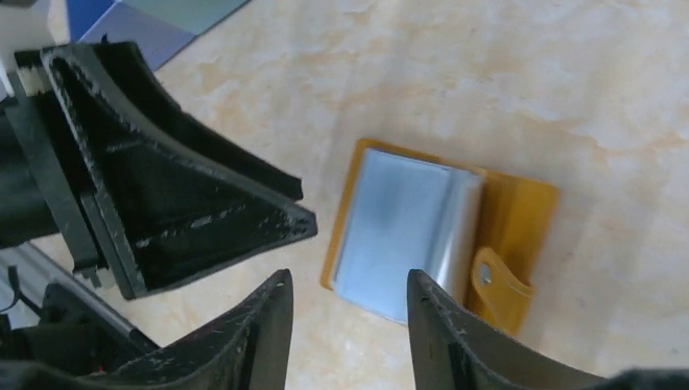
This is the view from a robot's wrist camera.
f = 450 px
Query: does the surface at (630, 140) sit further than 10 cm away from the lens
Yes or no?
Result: Yes.
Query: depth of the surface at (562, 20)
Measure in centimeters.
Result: Approx. 24 cm.
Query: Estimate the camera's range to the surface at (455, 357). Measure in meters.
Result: Approx. 0.08 m.
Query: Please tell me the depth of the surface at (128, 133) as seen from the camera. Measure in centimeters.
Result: Approx. 17 cm.
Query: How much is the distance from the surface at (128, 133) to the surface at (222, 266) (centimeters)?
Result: Approx. 7 cm.
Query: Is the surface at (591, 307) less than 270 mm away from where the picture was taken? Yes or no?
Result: Yes.
